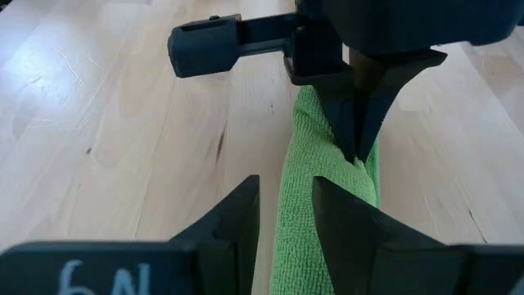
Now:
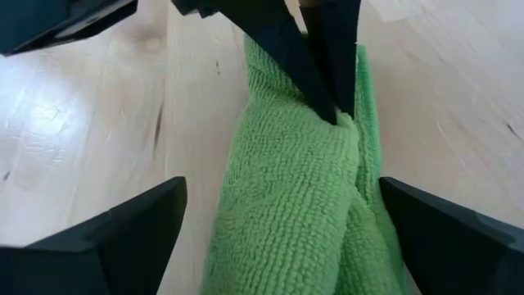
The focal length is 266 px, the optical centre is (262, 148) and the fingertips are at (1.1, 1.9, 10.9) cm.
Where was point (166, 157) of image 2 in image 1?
[225, 171]
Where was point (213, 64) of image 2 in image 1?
[268, 104]
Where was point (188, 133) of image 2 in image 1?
[244, 156]
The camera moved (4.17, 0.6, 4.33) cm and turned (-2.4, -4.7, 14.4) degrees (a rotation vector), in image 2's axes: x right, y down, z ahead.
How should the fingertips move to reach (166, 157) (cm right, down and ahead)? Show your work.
Match in image 1: (225, 171)
Lens distortion: small
Corrected for the turn = (225, 171) rotated by (2.4, 4.7, -14.4) degrees = (252, 165)
Shift in x = 252 - 166 = 86 px
Pixels from centre = 252 - 262 = -10 px
Depth = (focal length * move right - pixels from centre * move ahead) / shift = (266 * 4.17 - (-10) * 4.33) / 86 = (1109.22 - (-43.3)) / 86 = 1152.52 / 86 = 13.4 cm
Right of the camera = (x - centre x) * depth / focal length = (166 - 262) * 13.4 / 266 = -4.8 cm
Down from the camera = (y - centre y) * depth / focal length = (157 - 148) * 13.4 / 266 = 0.5 cm
Offset = (right, down, depth) - fingertips = (-4.8, 0.5, 13.4) - (1.1, 1.9, 10.9) = (-5.9, -1.4, 2.5) cm
Between the fingers? no
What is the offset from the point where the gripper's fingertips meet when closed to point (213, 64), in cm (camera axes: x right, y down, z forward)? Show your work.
Match in image 1: (268, 104)
Lens distortion: small
Corrected for the turn = (268, 104) rotated by (2.4, 4.7, -14.4) degrees = (277, 90)
Shift in x = 277 - 213 = 64 px
Pixels from centre = 277 - 262 = 15 px
Depth = (focal length * move right - pixels from centre * move ahead) / shift = (266 * 4.17 - 15 * 4.33) / 64 = (1109.22 - 64.95) / 64 = 1044.27 / 64 = 16.3 cm
Right of the camera = (x - centre x) * depth / focal length = (213 - 262) * 16.3 / 266 = -3.0 cm
Down from the camera = (y - centre y) * depth / focal length = (64 - 148) * 16.3 / 266 = -5.1 cm
Offset = (right, down, depth) - fingertips = (-3.0, -5.1, 16.3) - (1.1, 1.9, 10.9) = (-4.1, -7.0, 5.4) cm
Between the fingers? no
